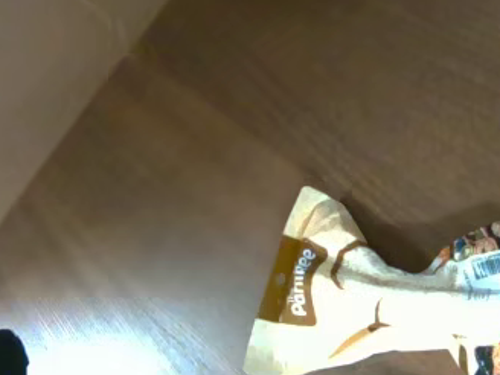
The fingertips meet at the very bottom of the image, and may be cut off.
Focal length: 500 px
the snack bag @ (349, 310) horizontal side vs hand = right
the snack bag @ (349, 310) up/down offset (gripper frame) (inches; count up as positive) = -6.7
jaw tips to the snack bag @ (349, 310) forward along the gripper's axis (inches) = 8.4
